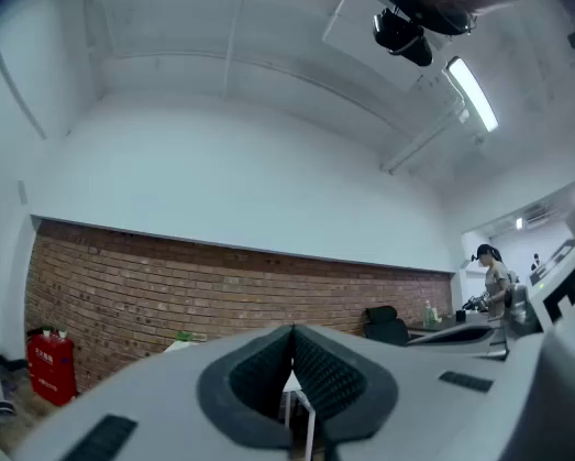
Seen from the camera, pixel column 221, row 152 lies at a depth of 50 in.
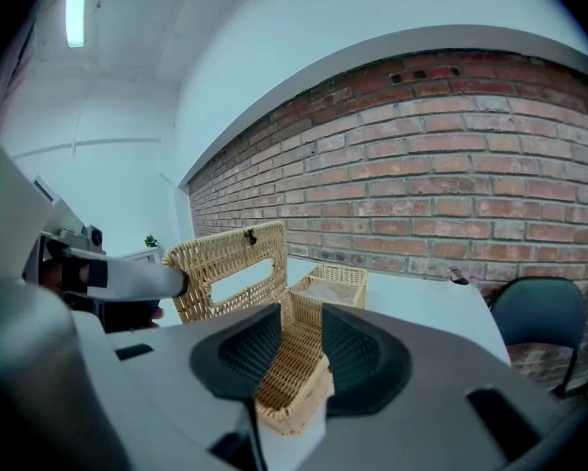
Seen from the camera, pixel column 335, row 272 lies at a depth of 14 in.
